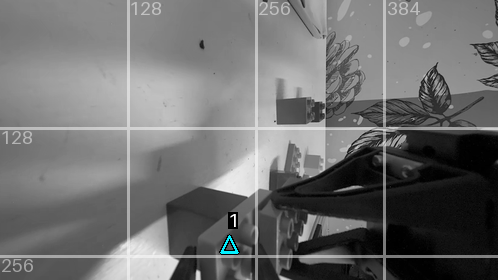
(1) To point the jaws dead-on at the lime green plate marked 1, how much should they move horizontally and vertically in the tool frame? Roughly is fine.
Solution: 0.00 meters to the right, 0.01 meters up
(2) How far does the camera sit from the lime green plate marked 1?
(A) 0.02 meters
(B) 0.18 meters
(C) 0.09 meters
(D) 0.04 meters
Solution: C
